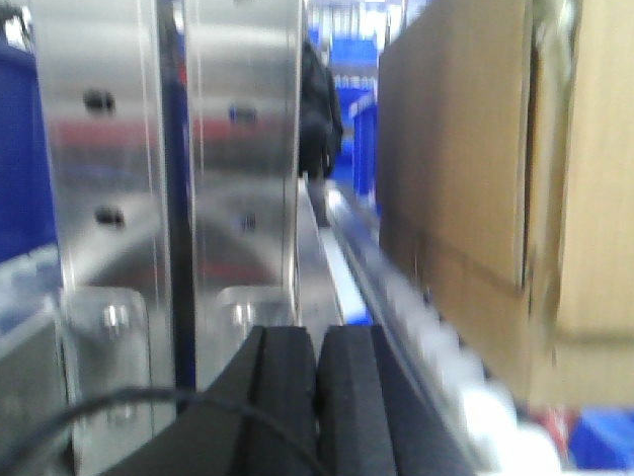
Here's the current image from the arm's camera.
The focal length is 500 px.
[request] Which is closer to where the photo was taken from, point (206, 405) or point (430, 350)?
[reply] Point (206, 405).
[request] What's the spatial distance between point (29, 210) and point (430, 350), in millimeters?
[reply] About 319 millimetres.
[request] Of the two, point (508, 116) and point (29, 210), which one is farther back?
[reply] Point (29, 210).
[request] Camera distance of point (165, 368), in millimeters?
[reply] About 251 millimetres.
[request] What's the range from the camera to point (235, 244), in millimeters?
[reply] About 237 millimetres.
